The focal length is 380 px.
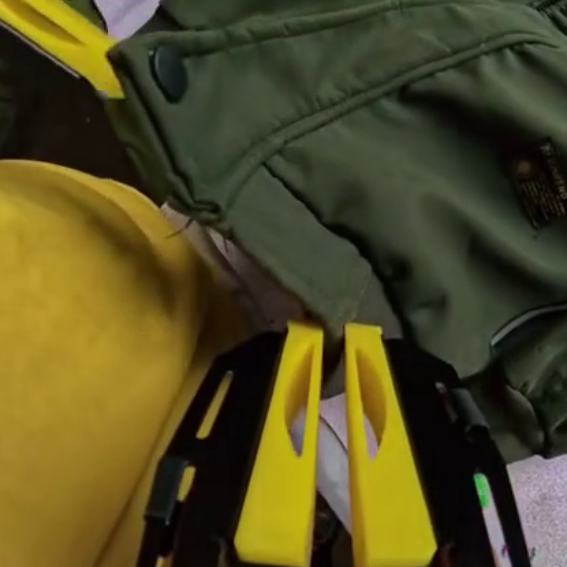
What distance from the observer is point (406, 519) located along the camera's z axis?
5.7 cm

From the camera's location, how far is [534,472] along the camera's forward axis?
0.820 feet

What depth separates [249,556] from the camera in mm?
54

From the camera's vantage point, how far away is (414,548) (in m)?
0.052

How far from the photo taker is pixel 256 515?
6.0cm

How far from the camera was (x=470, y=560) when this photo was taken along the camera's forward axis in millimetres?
49

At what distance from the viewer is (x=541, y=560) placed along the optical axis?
250mm

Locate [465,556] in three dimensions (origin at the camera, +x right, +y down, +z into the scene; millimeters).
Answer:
(30, 47, 50)

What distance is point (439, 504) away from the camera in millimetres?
59

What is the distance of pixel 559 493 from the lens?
0.800 ft
